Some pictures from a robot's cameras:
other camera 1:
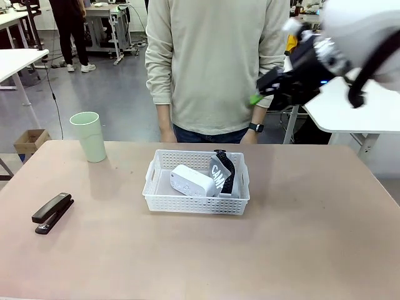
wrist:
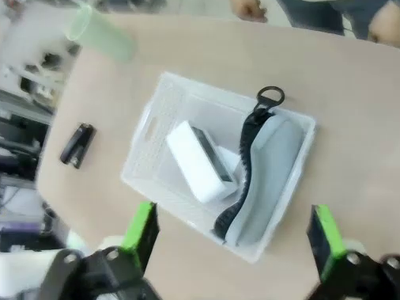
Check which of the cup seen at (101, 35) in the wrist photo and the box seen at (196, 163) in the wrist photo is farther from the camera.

The cup.

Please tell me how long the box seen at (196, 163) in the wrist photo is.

138 mm.

